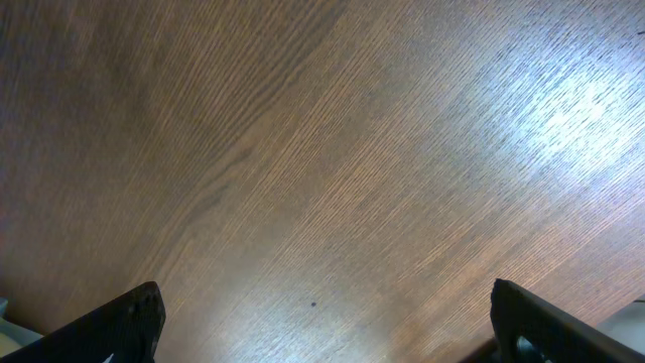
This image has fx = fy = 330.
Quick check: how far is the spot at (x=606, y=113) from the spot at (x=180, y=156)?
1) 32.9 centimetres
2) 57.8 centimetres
1
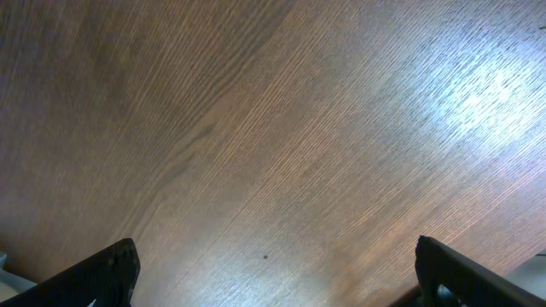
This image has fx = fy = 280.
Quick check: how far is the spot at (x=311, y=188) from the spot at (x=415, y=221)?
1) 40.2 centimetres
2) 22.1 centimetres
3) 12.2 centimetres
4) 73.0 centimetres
3
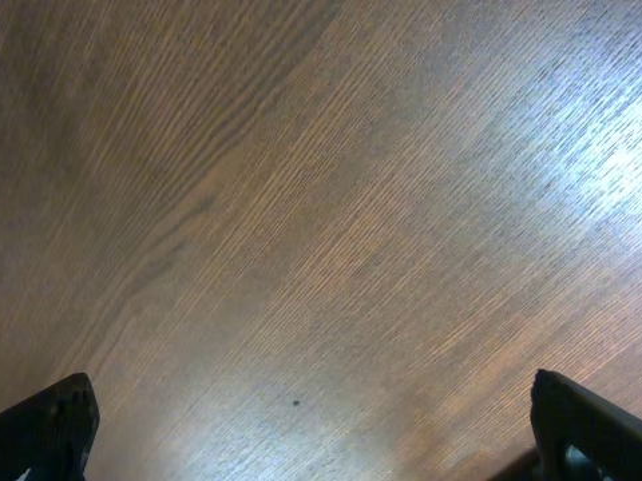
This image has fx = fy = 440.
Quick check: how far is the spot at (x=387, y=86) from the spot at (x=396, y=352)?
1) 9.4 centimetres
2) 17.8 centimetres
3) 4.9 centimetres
2
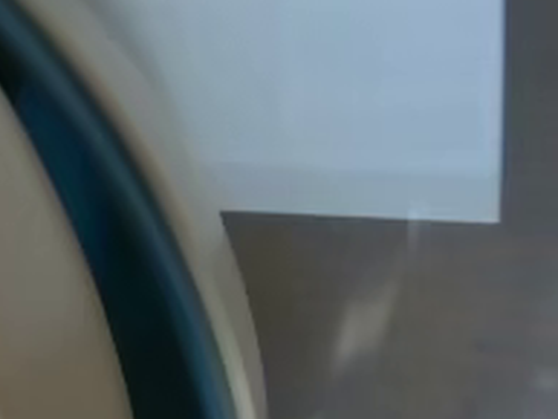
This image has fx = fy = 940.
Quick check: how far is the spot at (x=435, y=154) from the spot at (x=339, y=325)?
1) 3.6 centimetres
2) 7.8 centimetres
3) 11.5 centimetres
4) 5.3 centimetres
1
